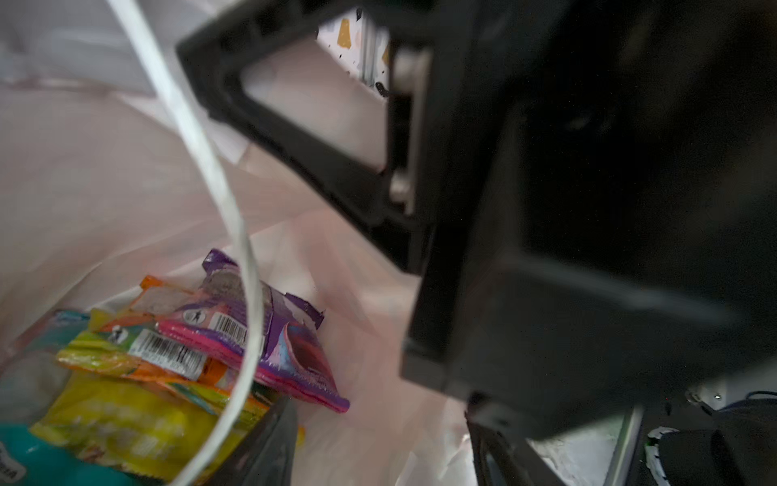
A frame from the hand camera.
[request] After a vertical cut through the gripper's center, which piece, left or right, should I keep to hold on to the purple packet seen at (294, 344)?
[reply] Left
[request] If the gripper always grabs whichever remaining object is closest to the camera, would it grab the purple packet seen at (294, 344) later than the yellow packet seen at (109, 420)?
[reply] Yes
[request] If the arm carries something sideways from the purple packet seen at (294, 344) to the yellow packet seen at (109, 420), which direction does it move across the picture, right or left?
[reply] Left
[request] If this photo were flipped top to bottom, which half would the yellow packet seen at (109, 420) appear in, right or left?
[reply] Left
